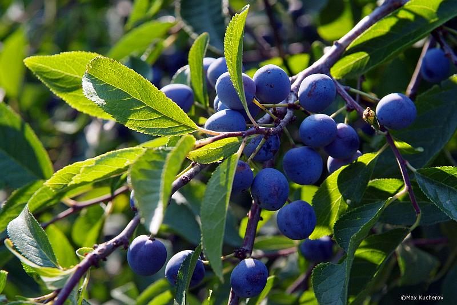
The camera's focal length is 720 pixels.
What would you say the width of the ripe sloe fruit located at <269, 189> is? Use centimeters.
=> 1.2 centimeters
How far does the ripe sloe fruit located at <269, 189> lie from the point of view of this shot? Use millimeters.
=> 232 millimeters
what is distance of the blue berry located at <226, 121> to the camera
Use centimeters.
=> 23.1 centimeters
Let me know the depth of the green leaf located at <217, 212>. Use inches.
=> 8.2 inches
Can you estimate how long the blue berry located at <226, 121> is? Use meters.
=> 0.013 meters
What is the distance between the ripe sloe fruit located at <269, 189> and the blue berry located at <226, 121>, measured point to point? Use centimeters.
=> 2.6 centimeters
